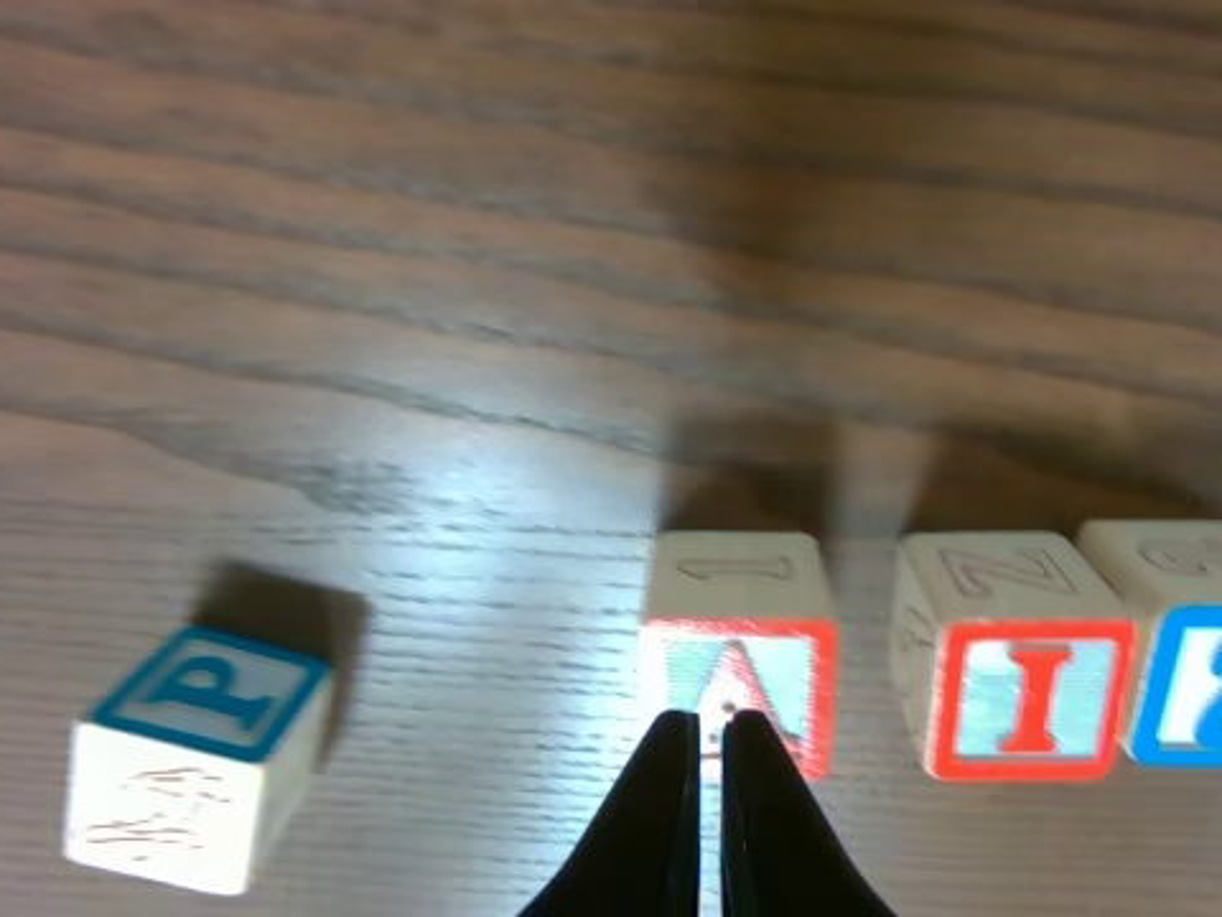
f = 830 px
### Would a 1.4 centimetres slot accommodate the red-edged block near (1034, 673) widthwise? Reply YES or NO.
NO

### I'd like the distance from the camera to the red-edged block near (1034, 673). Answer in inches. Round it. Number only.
5

